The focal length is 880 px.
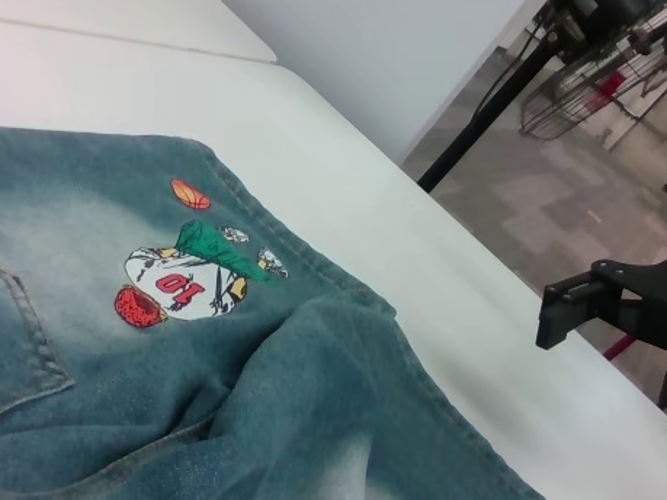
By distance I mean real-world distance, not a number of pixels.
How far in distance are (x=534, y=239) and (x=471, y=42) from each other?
3.031 m

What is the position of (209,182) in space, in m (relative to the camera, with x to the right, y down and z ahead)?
(-0.079, -0.043, 0.567)

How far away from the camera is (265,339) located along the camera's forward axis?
0.416m

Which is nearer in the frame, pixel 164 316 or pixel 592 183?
pixel 164 316

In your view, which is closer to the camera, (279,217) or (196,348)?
(196,348)

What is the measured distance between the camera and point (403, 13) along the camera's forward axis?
0.914 meters

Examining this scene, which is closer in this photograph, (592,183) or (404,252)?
(404,252)

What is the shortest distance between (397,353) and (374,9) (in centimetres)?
53.6

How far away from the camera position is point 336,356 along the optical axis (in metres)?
0.413

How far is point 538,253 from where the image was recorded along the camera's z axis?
372.3 centimetres

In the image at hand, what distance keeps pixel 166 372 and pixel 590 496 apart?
1.082ft

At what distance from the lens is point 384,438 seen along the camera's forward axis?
1.471ft

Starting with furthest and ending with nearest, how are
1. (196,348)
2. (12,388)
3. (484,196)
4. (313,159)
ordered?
(484,196), (313,159), (196,348), (12,388)

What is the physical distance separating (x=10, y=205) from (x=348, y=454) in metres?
0.193

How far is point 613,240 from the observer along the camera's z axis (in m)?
4.773

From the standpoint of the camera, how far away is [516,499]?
19.33 inches

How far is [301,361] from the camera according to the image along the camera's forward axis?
388mm

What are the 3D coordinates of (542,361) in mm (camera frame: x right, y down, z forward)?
(165, 88, 705)

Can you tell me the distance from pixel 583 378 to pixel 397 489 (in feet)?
1.165

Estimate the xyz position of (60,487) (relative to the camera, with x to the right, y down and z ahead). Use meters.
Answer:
(-0.088, 0.076, 0.280)

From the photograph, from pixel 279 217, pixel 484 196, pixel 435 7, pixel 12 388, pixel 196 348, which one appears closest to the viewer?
pixel 12 388

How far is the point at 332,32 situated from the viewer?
0.946m

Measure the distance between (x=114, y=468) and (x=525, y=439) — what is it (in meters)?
0.342
